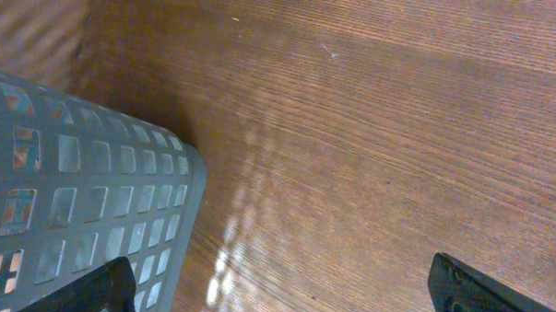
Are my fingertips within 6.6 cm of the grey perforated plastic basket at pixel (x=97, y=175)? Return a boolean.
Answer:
false
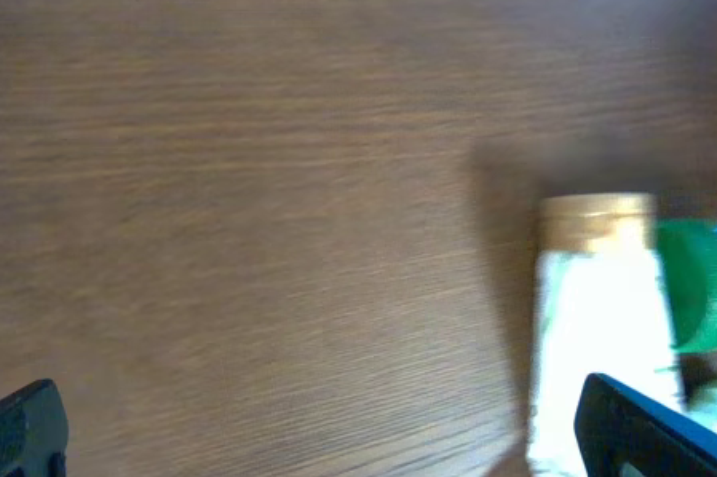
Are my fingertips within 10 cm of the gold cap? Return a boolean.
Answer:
false
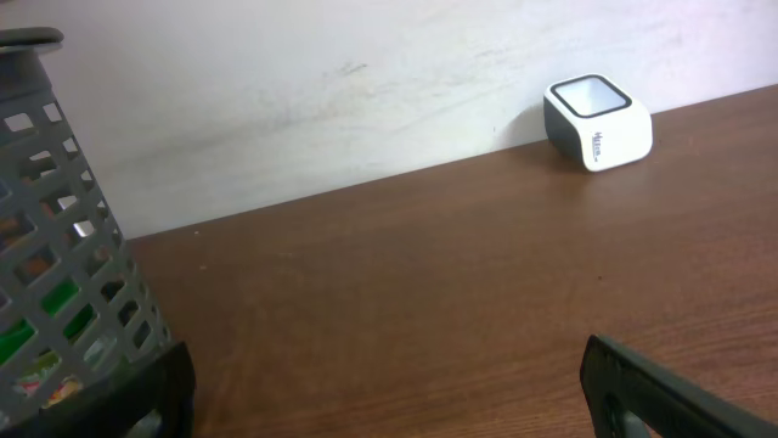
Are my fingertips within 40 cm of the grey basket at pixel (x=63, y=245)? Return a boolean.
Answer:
true
